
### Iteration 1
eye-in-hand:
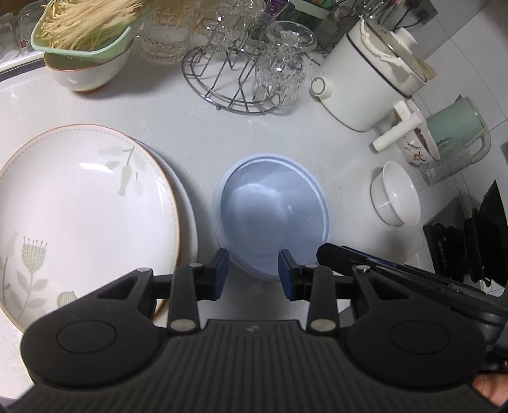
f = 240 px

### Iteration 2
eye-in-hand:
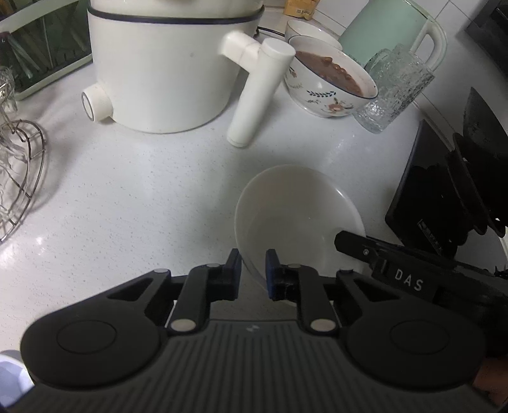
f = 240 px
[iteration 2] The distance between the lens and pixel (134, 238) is 18.1 cm.
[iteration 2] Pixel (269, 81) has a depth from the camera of 16.2 cm.
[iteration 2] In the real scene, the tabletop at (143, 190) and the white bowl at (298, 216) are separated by 14.6 cm, point to point.
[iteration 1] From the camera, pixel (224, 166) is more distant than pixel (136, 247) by 8.2 cm.
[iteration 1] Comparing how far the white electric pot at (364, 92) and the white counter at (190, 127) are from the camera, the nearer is the white counter.
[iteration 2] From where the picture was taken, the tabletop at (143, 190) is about 20.2 cm away.
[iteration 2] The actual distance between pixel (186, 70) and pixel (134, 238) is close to 14.5 cm.
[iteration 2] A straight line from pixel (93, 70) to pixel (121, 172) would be 19.9 cm long.
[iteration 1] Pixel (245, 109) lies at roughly 32.5 cm from the camera.
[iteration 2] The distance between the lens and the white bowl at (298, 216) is 22.0 cm.
